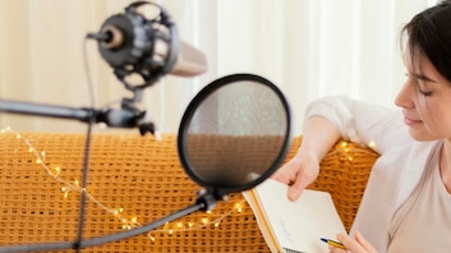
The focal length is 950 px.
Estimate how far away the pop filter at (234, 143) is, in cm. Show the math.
Opposite edges: (234, 73), (234, 193)
Real size ≈ 12.2 cm
Size in the image = 193 − 73 = 120 px
Distance = focal length × real size ÷ size in the image = 950 × 12.2 ÷ 120 = 96.6 cm
